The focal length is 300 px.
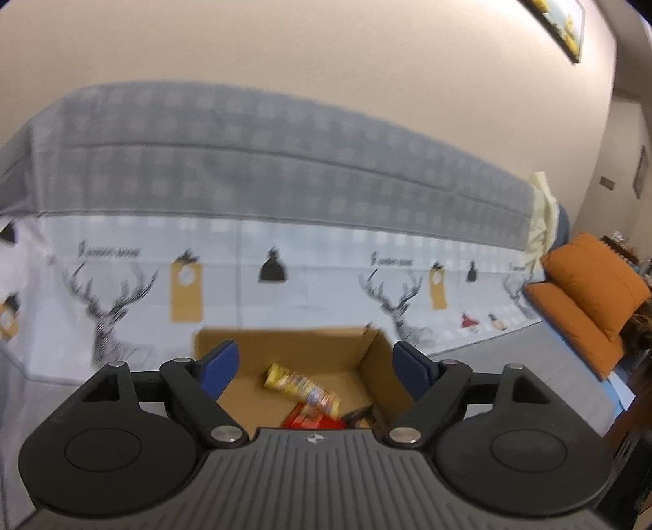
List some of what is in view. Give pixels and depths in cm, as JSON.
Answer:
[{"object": "grey checked cover", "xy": [261, 163], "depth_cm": 54.9}, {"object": "cardboard box", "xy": [310, 347], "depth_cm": 44.0}, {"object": "red packet", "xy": [312, 420], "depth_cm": 39.1}, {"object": "yellow snack packet", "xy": [302, 385], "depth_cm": 43.0}]

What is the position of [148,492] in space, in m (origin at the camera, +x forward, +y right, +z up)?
(0.037, -0.031, -0.040)

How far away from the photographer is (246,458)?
52mm

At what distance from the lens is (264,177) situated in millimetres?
559

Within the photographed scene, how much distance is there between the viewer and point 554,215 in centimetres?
99.6

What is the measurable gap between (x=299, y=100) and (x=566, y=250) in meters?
1.267

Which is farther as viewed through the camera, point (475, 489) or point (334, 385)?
point (334, 385)

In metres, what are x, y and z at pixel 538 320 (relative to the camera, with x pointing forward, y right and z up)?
(0.904, 0.822, -0.178)

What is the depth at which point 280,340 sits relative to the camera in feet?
1.361

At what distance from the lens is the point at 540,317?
36.53 inches

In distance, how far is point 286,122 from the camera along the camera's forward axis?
54.3cm

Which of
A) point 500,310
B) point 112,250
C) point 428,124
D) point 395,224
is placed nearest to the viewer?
point 112,250

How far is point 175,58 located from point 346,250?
0.602 metres

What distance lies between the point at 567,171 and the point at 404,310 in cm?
135.2

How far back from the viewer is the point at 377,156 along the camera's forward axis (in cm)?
64.0

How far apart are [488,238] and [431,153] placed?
0.373 m

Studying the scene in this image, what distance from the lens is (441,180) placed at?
729 millimetres
